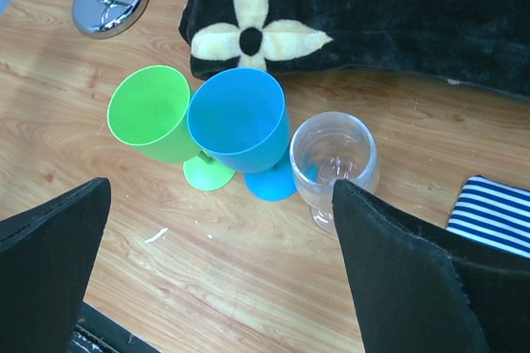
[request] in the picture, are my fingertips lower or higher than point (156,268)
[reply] higher
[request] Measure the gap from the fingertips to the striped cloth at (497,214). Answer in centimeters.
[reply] around 34 cm
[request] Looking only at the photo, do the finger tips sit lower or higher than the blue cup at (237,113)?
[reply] lower
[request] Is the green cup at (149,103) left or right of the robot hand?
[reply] left
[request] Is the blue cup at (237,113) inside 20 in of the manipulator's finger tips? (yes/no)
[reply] yes
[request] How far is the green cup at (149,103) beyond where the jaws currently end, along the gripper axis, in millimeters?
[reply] around 196 mm
